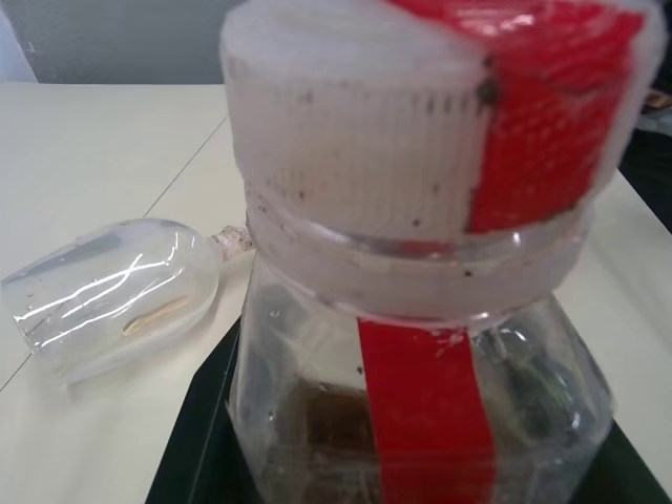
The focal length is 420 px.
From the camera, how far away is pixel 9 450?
7.43 inches

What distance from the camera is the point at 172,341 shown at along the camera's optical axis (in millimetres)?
233

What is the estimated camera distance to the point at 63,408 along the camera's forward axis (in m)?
0.204

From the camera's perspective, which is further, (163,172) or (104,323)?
(163,172)

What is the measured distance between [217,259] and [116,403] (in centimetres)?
9.2

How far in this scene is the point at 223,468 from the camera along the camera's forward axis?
0.059 m

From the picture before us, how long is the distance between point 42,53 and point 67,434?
78.1cm

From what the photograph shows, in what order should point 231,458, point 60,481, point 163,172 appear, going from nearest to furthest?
point 231,458, point 60,481, point 163,172

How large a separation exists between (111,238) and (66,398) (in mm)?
85

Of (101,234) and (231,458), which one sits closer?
(231,458)

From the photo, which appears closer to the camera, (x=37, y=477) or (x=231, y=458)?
(x=231, y=458)

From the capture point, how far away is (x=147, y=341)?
0.747 ft

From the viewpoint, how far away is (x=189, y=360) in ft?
0.730

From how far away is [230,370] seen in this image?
71 mm

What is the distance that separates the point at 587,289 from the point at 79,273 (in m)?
0.290

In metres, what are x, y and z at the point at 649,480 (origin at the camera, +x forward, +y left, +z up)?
(0.063, -0.049, -0.035)

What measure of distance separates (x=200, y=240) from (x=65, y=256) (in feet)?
0.221

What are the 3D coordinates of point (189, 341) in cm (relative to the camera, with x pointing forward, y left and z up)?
(23.3, 8.3, -4.9)

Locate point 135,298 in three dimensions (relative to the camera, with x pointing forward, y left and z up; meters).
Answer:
(0.219, 0.107, -0.023)

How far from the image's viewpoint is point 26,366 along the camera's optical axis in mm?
224

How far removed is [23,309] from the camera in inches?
7.68

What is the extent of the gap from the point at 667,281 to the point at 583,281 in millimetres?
56

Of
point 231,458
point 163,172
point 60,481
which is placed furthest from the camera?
point 163,172
